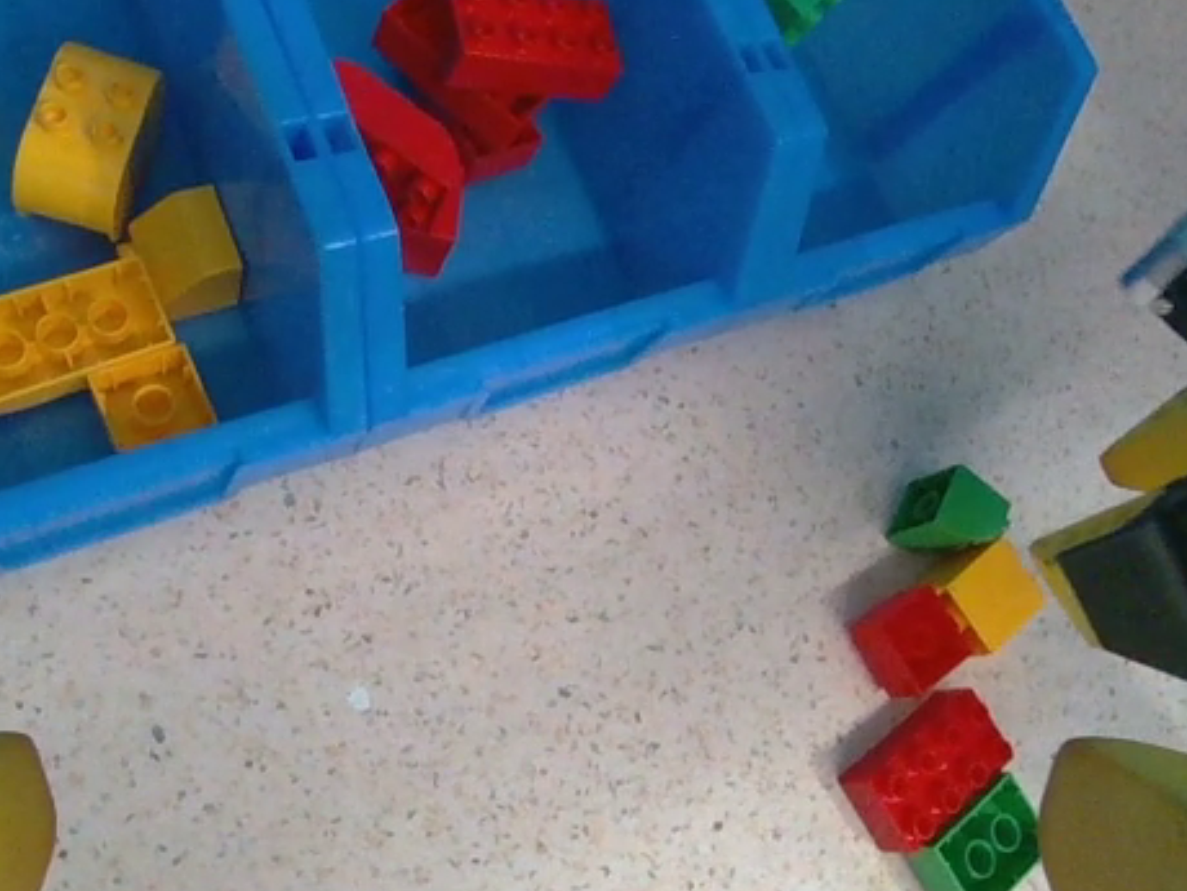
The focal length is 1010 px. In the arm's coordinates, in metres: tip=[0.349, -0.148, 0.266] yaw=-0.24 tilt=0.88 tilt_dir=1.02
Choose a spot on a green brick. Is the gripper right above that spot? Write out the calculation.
Green brick: at (984, 848)
Where the gripper would land: (266, 790)
Offset right in the picture: about 0.259 m
Offset up in the picture: about -0.020 m
Picture right, in the arm's axes = (cos(yaw), sin(yaw)) = (cos(-0.24), sin(-0.24)) = (0.971, -0.238)
Picture up, in the arm's axes = (-sin(yaw), cos(yaw)) = (0.238, 0.971)
Move = offset right * picture right + offset up * picture up = 0.259 * (0.971, -0.238) + (-0.020) * (0.238, 0.971) = (0.247, -0.081) m
New position = tip + move = (0.349, -0.148) + (0.247, -0.081) = (0.596, -0.229) m
Length of the move = sqrt(0.247^2 + (-0.081)^2) = 0.260 m
Lined up (within 0.02 m)? 0.260 >= 0.02, so no
